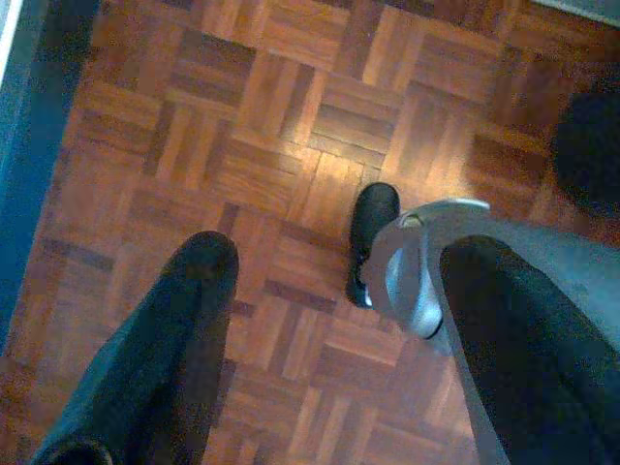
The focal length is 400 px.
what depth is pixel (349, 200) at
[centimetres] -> 63.5 cm.
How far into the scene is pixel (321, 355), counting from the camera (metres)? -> 0.662 m.
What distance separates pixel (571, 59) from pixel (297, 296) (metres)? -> 0.572 m.
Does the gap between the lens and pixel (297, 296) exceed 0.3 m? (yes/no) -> Yes.
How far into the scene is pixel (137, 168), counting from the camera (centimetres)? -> 64.8 cm.
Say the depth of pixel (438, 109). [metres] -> 0.620 m.
